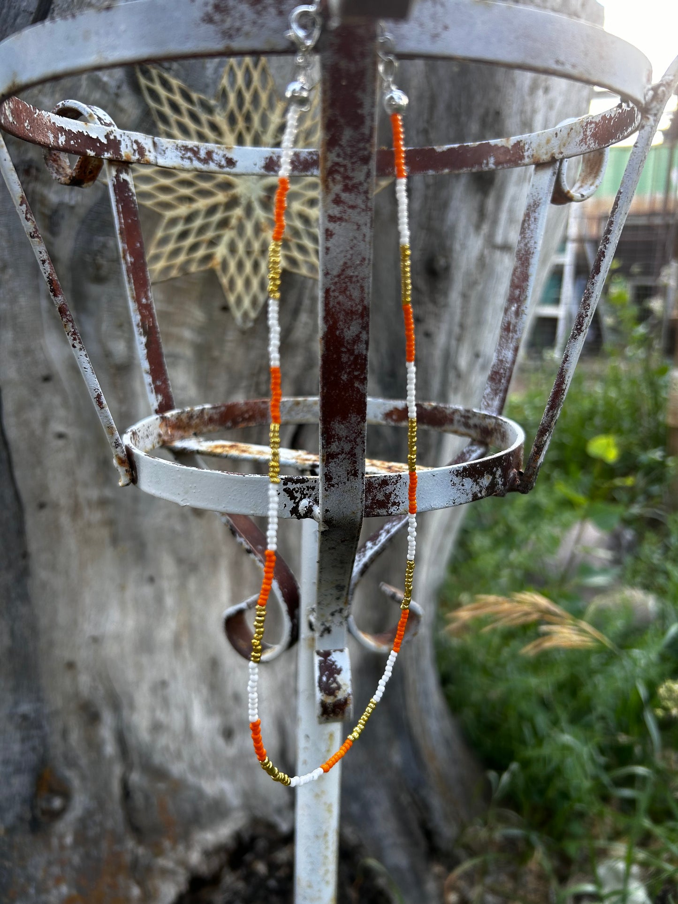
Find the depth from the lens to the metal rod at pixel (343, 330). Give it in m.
Approximately 0.223 meters.
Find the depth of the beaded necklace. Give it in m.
Approximately 0.231 meters.
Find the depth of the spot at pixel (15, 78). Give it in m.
Approximately 0.231 meters.
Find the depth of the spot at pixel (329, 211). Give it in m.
Approximately 0.214 meters.
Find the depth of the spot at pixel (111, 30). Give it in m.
Approximately 0.214 meters.
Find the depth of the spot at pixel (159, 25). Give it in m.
Approximately 0.209 meters.
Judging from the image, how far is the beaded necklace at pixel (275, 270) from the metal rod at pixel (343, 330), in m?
Approximately 0.023 meters.
